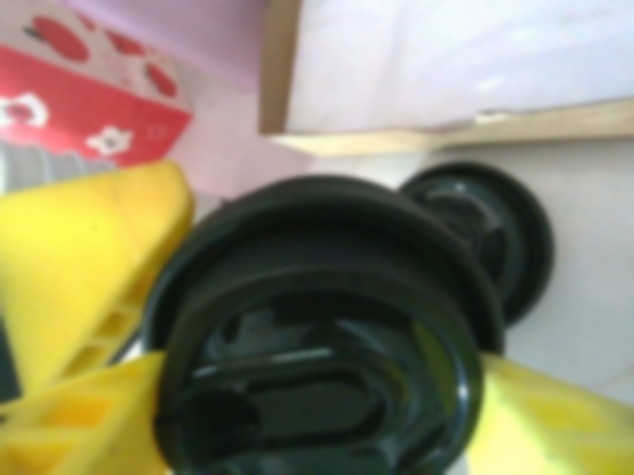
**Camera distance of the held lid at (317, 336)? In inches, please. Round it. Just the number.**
3

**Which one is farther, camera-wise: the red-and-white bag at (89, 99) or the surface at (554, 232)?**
red-and-white bag at (89, 99)

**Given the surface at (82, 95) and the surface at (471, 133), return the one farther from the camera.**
surface at (82, 95)

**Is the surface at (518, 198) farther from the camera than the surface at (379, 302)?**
yes

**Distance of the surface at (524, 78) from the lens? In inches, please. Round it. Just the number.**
6

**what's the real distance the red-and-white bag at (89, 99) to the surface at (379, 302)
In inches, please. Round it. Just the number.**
12

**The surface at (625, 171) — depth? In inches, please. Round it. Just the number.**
6

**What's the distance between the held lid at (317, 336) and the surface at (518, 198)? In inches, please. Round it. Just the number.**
5

